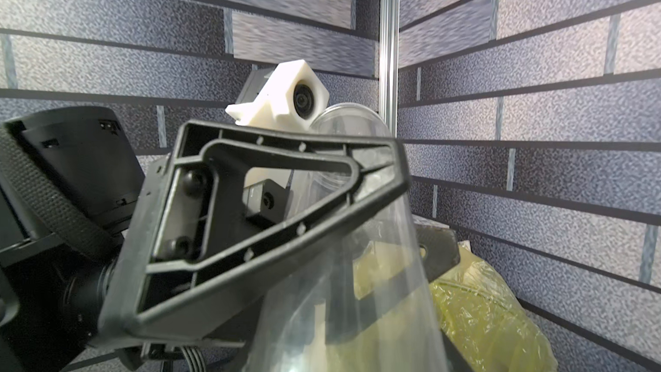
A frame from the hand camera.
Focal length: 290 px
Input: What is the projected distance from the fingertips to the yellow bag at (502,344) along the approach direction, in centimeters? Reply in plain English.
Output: The axial distance from the jaws to the yellow bag at (502,344) is 18.2 centimeters.
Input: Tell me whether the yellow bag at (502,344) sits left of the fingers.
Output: no
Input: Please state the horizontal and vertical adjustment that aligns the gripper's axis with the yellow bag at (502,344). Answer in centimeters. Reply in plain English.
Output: Aligning the claw with the yellow bag at (502,344) in the tool frame takes 19.8 centimeters to the right and 24.7 centimeters down.
